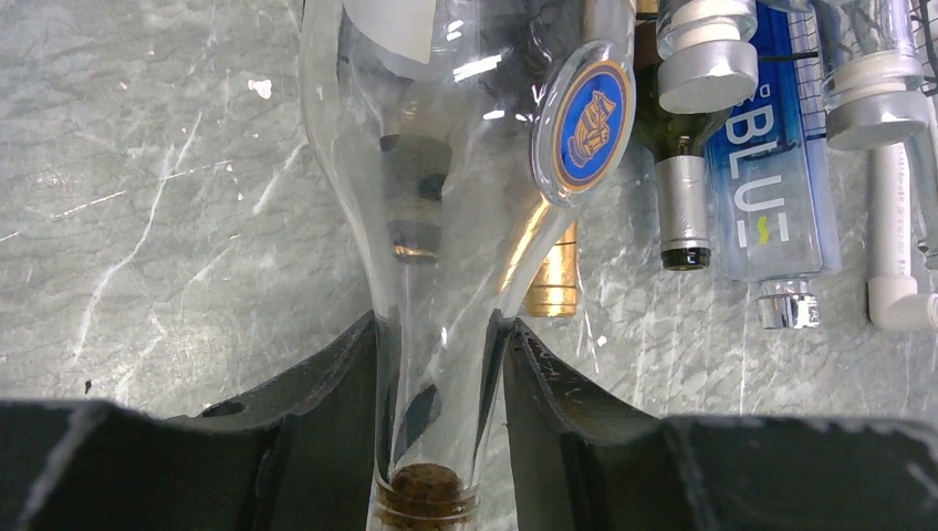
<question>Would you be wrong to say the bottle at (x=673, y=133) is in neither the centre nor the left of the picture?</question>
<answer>no</answer>
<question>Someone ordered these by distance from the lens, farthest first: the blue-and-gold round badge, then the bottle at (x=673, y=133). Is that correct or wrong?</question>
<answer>wrong</answer>
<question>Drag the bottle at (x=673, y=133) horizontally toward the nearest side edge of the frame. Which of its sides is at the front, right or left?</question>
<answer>right</answer>
